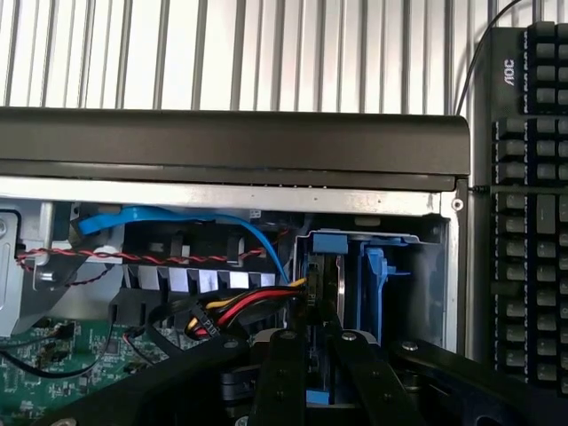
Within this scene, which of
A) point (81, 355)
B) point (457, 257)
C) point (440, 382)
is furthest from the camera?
point (81, 355)

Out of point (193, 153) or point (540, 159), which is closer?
point (193, 153)

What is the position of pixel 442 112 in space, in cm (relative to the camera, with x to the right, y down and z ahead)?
(15.3, -10.1, 33.5)

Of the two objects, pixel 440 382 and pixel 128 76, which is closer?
pixel 440 382

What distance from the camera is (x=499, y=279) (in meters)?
0.288

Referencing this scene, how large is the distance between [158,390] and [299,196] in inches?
3.85

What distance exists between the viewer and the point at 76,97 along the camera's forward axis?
1.180ft

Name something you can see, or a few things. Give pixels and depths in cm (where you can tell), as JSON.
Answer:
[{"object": "keyboard", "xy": [524, 204], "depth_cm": 28.0}, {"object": "computer case", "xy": [231, 142], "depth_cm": 15.9}, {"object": "disk", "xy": [327, 280], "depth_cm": 17.3}, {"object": "blue cable", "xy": [177, 217]}]

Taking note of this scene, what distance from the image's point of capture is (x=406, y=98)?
13.36 inches

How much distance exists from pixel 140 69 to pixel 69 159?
236 mm

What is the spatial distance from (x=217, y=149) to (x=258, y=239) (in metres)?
0.074

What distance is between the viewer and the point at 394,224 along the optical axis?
16.5 centimetres

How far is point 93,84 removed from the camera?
0.360 m

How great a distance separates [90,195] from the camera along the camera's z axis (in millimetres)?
164

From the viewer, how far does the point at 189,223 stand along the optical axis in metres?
0.228

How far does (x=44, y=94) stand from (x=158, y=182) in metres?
0.297

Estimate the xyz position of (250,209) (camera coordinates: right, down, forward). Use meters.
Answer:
(-0.015, -0.004, 0.158)

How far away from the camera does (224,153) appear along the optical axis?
0.159 meters
